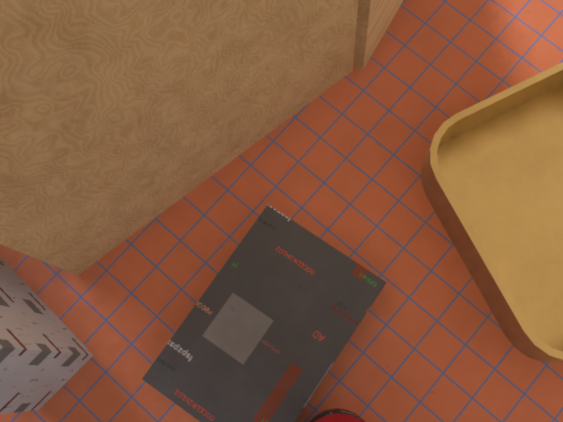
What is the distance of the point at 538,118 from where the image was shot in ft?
1.831

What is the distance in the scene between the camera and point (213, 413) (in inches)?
19.25

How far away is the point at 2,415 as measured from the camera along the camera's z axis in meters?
0.530

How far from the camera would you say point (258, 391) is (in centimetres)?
49.1

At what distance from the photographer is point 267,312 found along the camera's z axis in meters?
0.505

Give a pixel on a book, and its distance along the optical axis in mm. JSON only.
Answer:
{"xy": [264, 335], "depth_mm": 501}

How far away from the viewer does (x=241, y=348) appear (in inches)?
19.68

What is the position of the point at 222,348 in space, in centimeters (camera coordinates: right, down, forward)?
(-4.6, 10.8, 50.1)

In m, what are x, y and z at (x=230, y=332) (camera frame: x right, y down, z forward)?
(-0.040, 0.096, 0.504)

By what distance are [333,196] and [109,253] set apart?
0.200 meters

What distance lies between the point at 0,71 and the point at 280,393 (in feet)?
1.004

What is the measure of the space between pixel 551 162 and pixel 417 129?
12.2cm

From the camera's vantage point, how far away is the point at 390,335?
523mm

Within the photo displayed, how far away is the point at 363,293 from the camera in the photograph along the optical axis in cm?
50.4
